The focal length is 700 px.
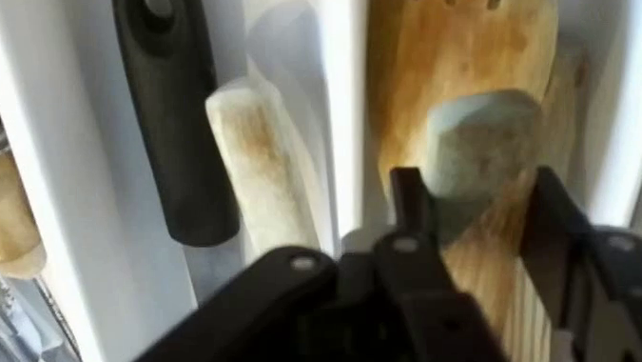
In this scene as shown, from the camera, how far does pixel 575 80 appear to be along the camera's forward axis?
0.231 meters

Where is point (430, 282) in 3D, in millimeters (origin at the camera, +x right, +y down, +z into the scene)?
(18, 16, 114)

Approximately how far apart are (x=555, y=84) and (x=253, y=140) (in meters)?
0.102

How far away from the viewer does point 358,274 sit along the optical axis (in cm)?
12.7

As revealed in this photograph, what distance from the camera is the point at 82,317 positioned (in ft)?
0.826

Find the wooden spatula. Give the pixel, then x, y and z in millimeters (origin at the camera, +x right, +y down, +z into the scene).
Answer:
(480, 138), at (34, -9, 147)

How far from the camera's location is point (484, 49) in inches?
7.70

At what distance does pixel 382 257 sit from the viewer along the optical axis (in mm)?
123

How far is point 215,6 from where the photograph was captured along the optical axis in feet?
0.742

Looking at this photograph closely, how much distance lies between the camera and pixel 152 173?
0.265 metres

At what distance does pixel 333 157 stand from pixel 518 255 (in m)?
0.091

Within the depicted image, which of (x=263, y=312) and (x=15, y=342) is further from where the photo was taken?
(x=15, y=342)

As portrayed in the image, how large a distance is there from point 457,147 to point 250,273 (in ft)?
0.182

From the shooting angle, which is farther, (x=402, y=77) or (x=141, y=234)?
(x=141, y=234)

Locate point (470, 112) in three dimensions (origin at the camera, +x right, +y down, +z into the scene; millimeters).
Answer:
(32, -15, 149)

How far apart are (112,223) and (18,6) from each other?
0.325ft

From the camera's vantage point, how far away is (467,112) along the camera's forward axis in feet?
0.488

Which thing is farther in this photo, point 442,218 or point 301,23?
point 301,23
